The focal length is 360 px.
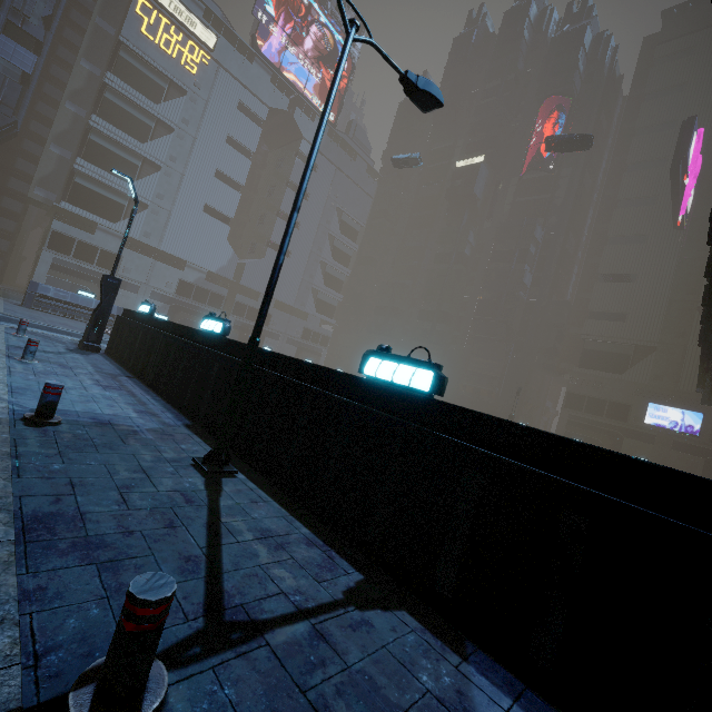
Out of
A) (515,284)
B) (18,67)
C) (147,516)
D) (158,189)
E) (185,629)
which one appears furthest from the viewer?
(515,284)

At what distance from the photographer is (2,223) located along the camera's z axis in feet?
170

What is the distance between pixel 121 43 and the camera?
47156 millimetres

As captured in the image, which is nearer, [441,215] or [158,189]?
[158,189]

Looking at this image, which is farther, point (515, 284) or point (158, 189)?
point (515, 284)

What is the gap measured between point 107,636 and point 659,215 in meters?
70.1

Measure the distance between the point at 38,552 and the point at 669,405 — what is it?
198 feet

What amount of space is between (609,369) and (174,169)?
230 feet

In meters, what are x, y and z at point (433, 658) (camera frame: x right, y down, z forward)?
(0.62, 2.43, 2.86)

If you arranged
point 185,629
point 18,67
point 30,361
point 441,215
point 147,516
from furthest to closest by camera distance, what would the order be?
point 441,215 > point 18,67 > point 30,361 > point 147,516 > point 185,629

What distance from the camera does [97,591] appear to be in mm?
2535

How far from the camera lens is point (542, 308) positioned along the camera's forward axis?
60406 millimetres

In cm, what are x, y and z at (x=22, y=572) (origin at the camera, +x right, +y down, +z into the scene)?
(-235, 152, 251)

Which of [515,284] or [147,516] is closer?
[147,516]

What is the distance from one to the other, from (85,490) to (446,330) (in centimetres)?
6797

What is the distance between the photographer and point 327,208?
73.6 meters

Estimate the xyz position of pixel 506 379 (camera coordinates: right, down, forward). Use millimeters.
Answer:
(25261, 4008, 59656)

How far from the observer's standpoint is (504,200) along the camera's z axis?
68.3m

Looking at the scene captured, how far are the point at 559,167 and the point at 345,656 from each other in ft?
255

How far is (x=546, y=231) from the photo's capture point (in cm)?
6138

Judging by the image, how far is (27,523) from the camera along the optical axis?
9.92 ft

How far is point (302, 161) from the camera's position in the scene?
67.7 metres

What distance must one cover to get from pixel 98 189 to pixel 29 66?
1312cm
